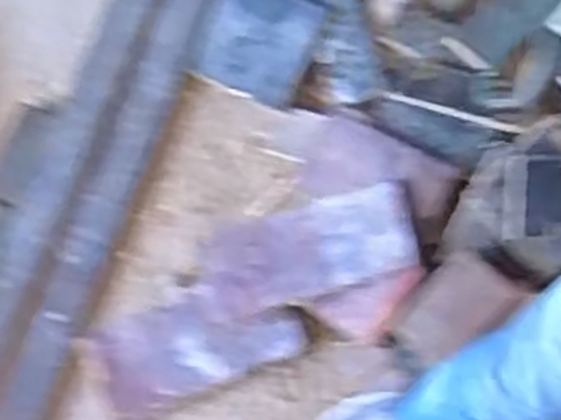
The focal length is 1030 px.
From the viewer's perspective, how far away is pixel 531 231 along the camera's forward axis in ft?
4.854

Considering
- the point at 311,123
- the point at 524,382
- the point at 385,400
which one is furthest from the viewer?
the point at 311,123

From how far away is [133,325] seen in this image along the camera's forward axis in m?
1.577

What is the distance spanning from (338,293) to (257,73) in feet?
1.241

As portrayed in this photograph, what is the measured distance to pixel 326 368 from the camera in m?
1.525

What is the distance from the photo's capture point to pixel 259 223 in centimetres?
158.7

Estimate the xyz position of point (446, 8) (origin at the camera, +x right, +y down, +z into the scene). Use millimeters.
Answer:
(256, -311, 1597)

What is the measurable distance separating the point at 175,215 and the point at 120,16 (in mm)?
339

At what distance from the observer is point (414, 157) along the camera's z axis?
153.4 cm

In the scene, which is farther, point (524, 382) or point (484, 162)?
point (484, 162)

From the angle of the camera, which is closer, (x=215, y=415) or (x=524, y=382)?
(x=524, y=382)

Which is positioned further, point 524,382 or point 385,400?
point 385,400

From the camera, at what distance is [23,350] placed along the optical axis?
62.78 inches

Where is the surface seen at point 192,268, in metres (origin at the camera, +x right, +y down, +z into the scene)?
(-0.132, 0.090, 1.598)

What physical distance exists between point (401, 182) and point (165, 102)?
0.408 meters

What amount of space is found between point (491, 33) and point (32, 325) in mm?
820

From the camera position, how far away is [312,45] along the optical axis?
1624 mm

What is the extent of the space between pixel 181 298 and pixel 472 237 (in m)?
0.449

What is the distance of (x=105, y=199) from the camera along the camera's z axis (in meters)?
1.643

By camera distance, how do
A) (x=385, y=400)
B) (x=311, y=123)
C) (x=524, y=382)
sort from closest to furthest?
(x=524, y=382), (x=385, y=400), (x=311, y=123)

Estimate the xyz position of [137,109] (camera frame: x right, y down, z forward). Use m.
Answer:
(-0.223, -0.157, 1.671)

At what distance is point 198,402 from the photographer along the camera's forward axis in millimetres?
1545

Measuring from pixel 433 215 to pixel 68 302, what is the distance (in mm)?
570
